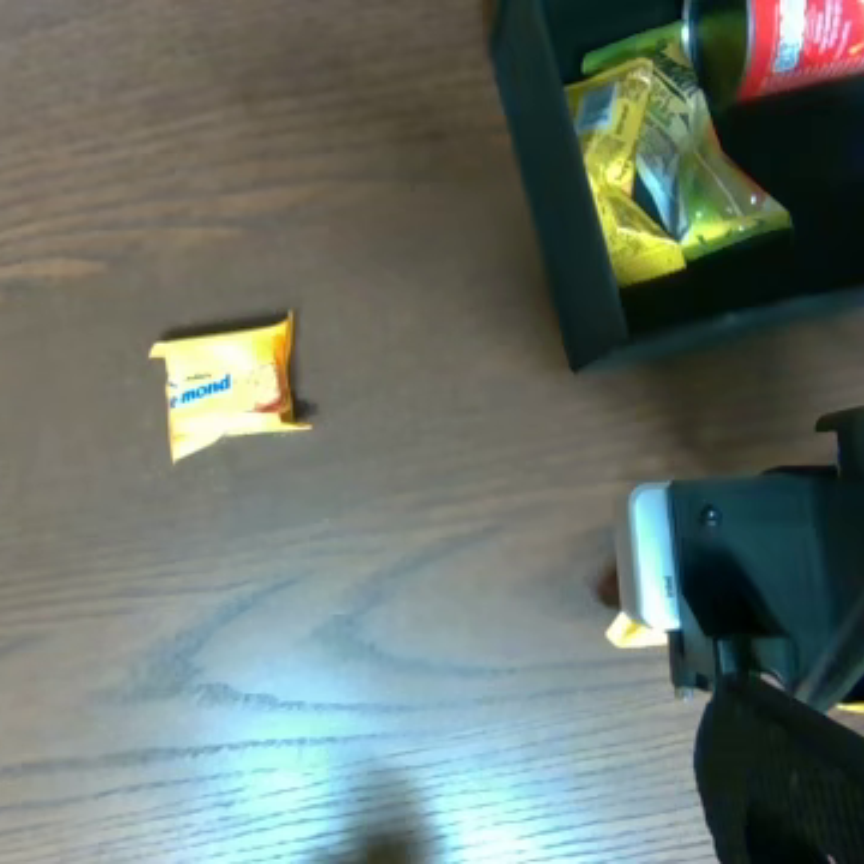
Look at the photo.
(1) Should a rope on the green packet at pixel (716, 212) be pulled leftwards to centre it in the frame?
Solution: yes
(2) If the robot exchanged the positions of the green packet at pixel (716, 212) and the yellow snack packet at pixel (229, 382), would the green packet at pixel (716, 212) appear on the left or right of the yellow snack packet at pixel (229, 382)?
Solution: left
